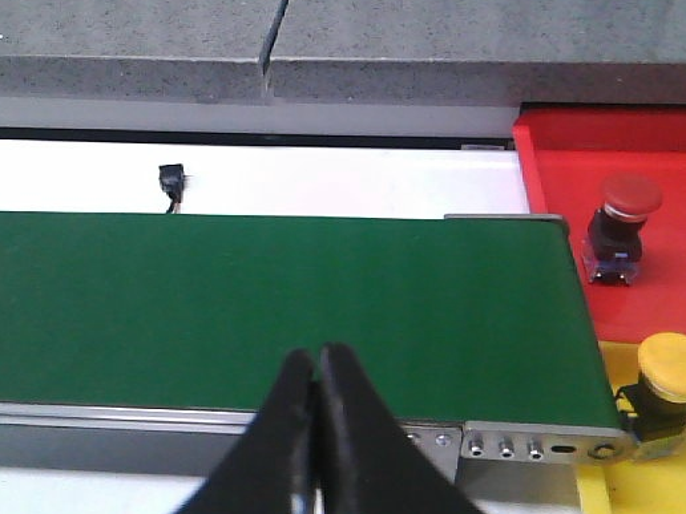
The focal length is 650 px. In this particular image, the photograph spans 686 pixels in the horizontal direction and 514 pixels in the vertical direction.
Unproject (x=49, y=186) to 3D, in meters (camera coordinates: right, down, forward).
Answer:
(-0.264, -0.063, 0.578)

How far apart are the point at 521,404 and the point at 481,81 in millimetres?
300

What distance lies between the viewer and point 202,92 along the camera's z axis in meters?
0.565

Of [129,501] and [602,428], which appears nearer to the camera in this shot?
[602,428]

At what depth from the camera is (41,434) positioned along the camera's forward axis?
36.1cm

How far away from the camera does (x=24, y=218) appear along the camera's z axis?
44.2cm

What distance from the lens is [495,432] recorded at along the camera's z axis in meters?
0.328

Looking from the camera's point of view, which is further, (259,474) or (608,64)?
(608,64)

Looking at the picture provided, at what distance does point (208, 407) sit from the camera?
338mm

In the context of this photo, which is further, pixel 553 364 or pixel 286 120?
pixel 286 120

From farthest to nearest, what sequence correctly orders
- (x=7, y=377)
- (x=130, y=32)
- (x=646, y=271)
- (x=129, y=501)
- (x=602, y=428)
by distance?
(x=130, y=32)
(x=646, y=271)
(x=129, y=501)
(x=7, y=377)
(x=602, y=428)

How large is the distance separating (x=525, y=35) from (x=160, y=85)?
0.317m

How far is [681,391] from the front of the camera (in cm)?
33.6

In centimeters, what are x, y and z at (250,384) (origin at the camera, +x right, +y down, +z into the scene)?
(-4.9, 6.7, 34.7)

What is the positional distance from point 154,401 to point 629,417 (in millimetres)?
254

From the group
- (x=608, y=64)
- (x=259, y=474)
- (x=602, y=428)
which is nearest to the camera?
(x=259, y=474)

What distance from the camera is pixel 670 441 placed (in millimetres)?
372

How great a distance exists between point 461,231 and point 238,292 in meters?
0.148

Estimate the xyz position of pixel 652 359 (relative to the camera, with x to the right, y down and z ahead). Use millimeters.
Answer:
(156, 51, 346)

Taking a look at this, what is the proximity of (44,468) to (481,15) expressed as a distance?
1.620 ft

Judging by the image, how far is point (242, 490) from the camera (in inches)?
2.85

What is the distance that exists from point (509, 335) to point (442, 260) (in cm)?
6.4

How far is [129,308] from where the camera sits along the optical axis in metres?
0.384
